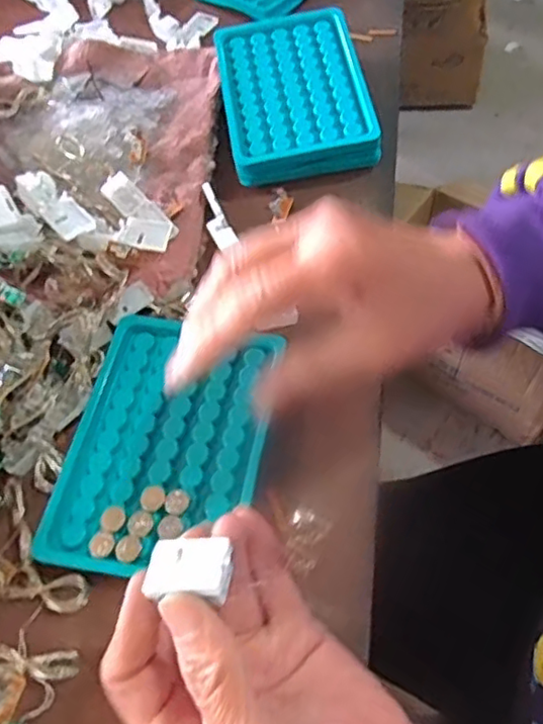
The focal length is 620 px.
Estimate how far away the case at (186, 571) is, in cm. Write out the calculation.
Opposite edges: (146, 570), (232, 570)
Actual size ≈ 3.0 cm
Size in pixels = 232 - 146 = 86 px
Distance = focal length * actual size / size in pixels = 620 * 3.0 / 86 = 21.6 cm
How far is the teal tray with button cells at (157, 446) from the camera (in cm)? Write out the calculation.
Opposite edges: (177, 321), (125, 579)
Actual size ≈ 13.3 cm
Size in pixels = sqrt((177 - 125)^2 + (579 - 321)^2) = 263 px
Distance = focal length * actual size / size in pixels = 620 * 13.3 / 263 = 31.4 cm
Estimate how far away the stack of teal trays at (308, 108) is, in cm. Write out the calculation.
Opposite edges: (281, 16), (310, 178)
Actual size ≈ 11.7 cm
Size in pixels = sqrt((310 - 281)^2 + (178 - 16)^2) = 165 px
Distance = focal length * actual size / size in pixels = 620 * 11.7 / 165 = 44.0 cm
